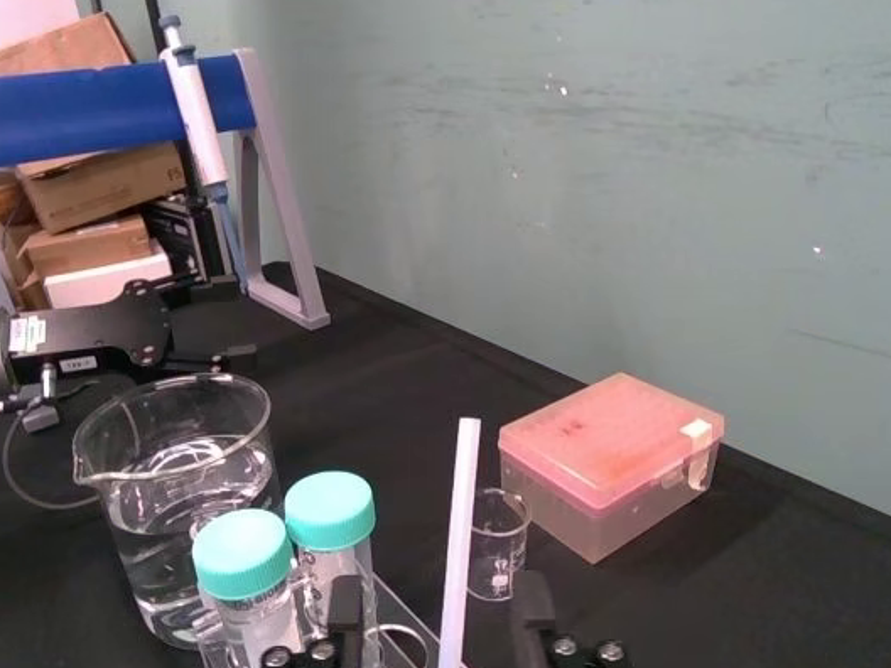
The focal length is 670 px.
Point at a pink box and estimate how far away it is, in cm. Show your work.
Location: (604, 461)
Opposite edges: (574, 394), (658, 520)
Span in pixels = √((658 - 574)² + (520 - 394)²) = 151 px
Actual span ≈ 9.3 cm
Depth = focal length · actual span / span in pixels = 670 · 9.3 / 151 = 41.3 cm
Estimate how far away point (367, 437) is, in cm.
51.5
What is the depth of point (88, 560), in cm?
41.3
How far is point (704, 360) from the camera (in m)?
0.779
